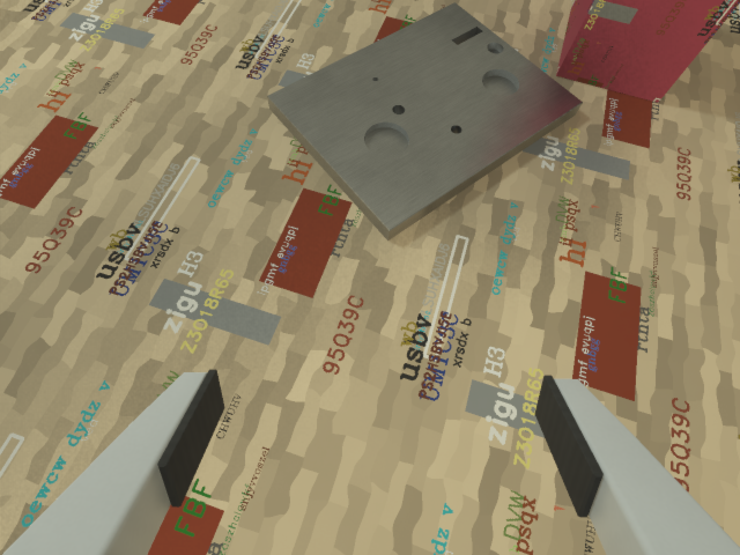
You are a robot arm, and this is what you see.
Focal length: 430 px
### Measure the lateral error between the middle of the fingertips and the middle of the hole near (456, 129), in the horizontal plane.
20.4 cm

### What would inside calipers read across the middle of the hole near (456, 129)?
0.8 cm

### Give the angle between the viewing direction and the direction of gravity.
25 degrees

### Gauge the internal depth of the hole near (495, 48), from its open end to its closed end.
0.6 cm

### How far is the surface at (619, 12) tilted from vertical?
0 degrees

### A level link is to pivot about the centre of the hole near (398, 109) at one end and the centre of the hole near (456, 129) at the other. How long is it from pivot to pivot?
4.2 cm

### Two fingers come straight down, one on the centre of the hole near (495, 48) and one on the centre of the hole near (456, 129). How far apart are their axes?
9.1 cm

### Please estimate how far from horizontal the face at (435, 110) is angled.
0 degrees

